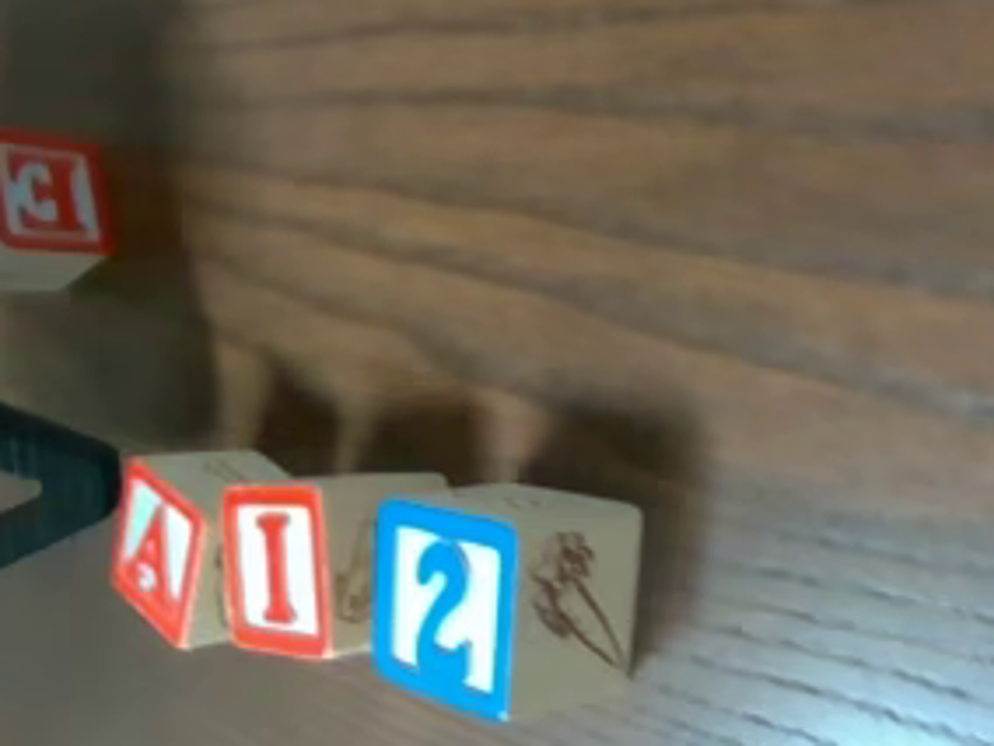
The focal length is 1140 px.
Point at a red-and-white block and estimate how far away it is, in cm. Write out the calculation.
Location: (22, 211)
Edge pixels: (24, 131), (24, 288)
Size in pixels = 288 − 131 = 157 px
True size ≈ 3.7 cm
Distance from the camera = focal length × true size ÷ size in pixels = 1140 × 3.7 ÷ 157 = 26.9 cm
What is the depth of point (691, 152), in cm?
16.8
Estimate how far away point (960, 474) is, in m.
0.146
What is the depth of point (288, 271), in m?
0.236
